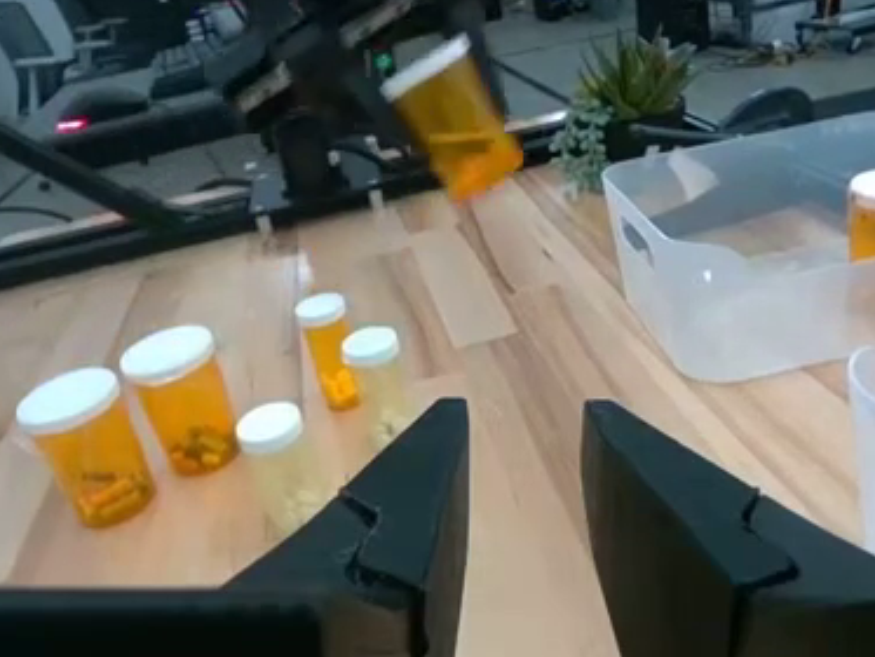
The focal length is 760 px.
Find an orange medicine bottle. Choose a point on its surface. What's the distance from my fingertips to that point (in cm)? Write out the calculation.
Where the fingertips would meet: at (536, 423), depth ≈ 10.9 cm
Orange medicine bottle: at (460, 120), depth ≈ 34.5 cm
Ahead = object depth - fingertip depth = 34.5 - 10.9 = 23.6 cm
Right of the fingertips ≈ -1.2 cm
Down from the fingertips ≈ -9.8 cm
Straight-line distance = √(ahead² + right² + down²) = √(23.6² + (-1.2)² + (-9.8)²) = 25.6 cm
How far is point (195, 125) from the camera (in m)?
1.034
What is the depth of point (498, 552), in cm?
30.1
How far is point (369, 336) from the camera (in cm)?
35.3
